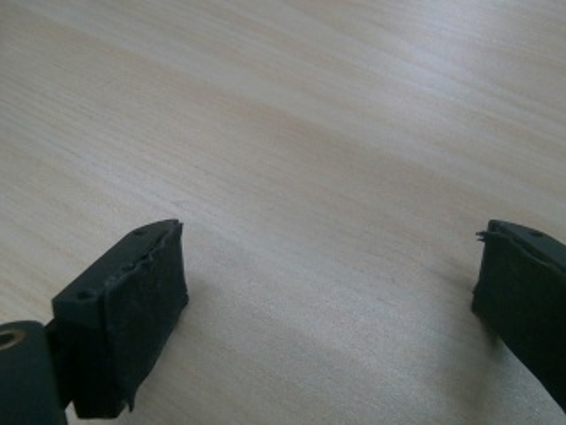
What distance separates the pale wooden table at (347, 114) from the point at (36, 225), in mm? around 106mm
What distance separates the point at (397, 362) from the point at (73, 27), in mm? around 178mm
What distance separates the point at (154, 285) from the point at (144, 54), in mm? around 116mm
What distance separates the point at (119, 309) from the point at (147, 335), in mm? around 12mm
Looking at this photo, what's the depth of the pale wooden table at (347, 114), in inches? around 5.4in
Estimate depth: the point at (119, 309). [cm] around 6.2cm
